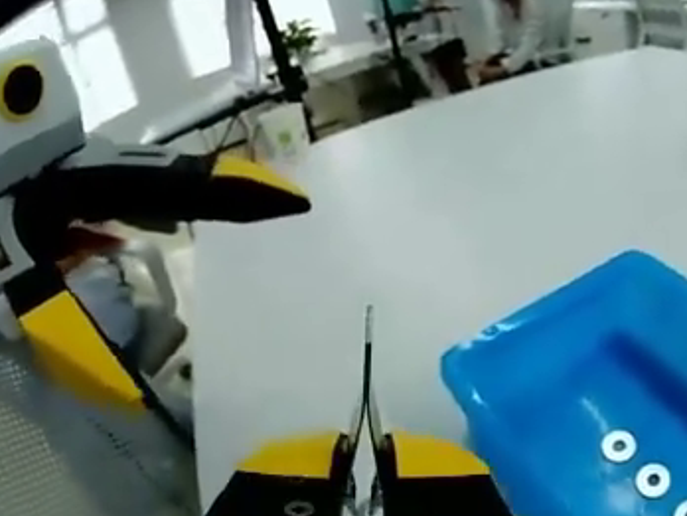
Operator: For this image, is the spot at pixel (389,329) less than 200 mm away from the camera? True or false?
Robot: False
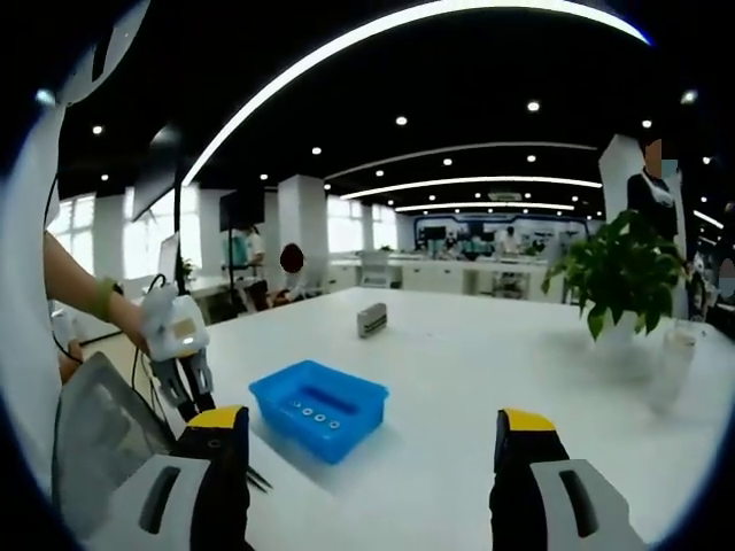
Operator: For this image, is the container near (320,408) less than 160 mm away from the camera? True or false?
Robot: False
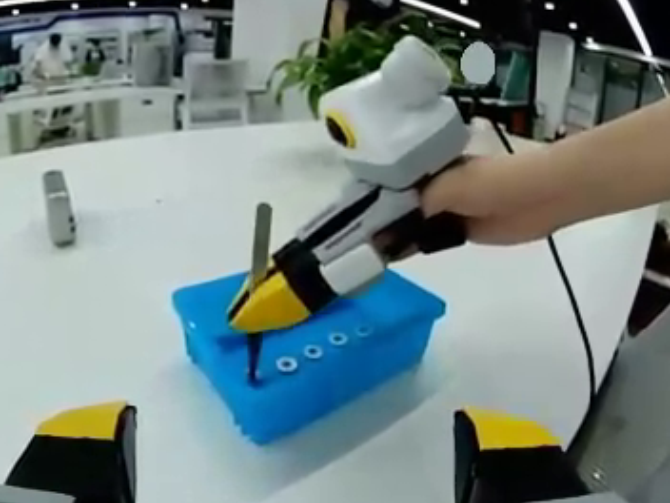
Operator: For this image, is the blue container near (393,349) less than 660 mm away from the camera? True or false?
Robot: True
